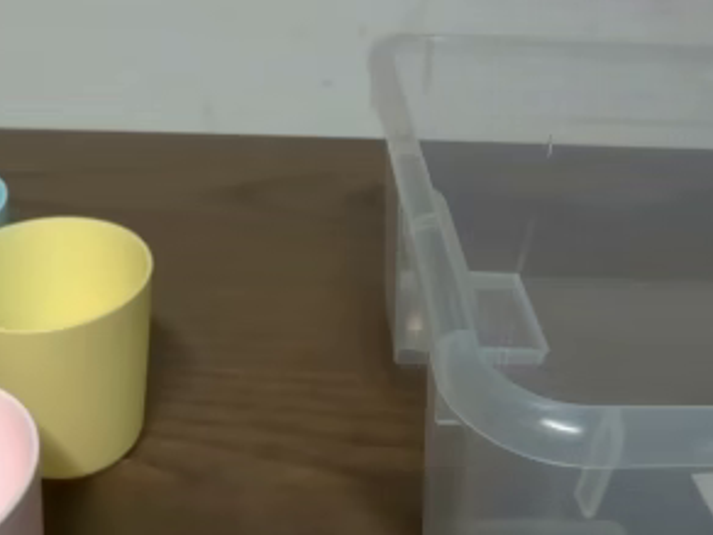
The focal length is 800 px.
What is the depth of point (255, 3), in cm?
55.5
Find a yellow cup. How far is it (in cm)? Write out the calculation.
Pixel: (42, 287)
Opposite edges: (46, 218), (46, 475)
Size in the image = 475 - 218 = 257 px
Actual size ≈ 10.2 cm
Distance = focal length × actual size / size in the image = 800 × 10.2 / 257 = 31.8 cm
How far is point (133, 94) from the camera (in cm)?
59.1
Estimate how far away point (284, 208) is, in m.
0.515
